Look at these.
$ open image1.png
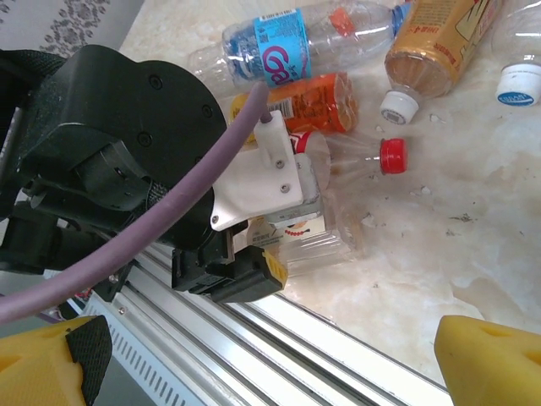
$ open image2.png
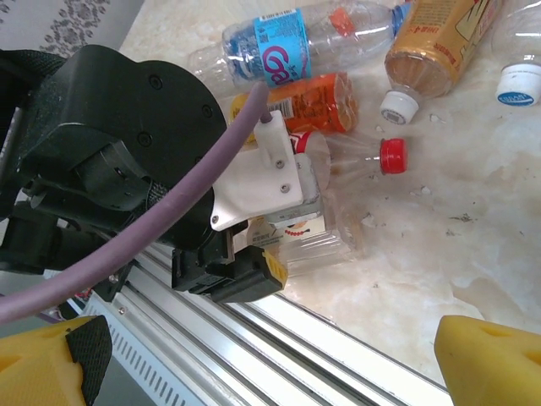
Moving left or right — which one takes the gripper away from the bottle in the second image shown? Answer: left
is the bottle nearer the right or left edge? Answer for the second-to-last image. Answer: right
